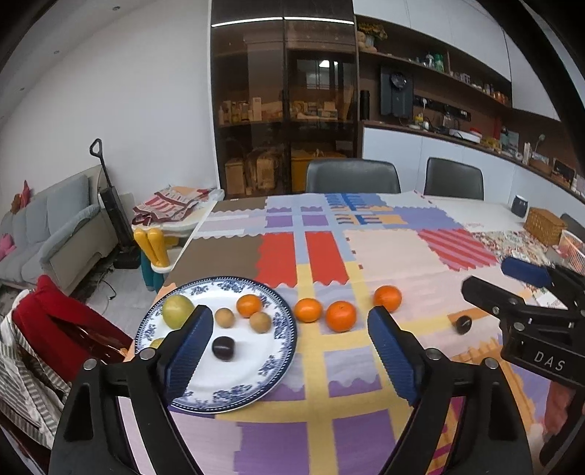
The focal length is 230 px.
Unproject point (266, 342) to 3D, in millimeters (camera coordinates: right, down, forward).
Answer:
(-32, 125, 250)

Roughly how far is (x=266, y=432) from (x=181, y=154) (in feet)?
5.659

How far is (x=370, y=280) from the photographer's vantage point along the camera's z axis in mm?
353

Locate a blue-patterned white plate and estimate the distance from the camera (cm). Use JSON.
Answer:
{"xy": [278, 369], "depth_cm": 21.0}

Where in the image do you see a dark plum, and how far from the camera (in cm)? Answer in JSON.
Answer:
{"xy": [223, 348], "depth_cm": 22.0}

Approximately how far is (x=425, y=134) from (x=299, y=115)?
76.2cm

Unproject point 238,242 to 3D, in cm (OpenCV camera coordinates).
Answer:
(-11.3, 1.1, 46.9)

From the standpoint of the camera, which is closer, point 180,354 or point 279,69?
point 180,354

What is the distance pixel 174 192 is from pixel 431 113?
2.060 metres

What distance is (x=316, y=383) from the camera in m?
0.205

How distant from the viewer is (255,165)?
1.366 m

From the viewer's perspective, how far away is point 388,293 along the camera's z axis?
28.2cm

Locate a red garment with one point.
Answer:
(53, 329)

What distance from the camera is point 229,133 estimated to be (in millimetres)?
1238

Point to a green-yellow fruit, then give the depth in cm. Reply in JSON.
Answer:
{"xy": [178, 311], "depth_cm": 24.8}

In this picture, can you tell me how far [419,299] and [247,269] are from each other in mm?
293

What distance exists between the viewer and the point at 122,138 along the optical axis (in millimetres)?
1307

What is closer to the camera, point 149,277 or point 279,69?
point 279,69

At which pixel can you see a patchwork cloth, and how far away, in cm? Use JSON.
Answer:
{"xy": [385, 255], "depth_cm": 41.5}

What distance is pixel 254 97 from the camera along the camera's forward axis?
1.134 meters

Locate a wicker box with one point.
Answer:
(544, 226)

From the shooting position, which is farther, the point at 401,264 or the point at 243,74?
the point at 243,74

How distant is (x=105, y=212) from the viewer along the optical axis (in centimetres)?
143.1
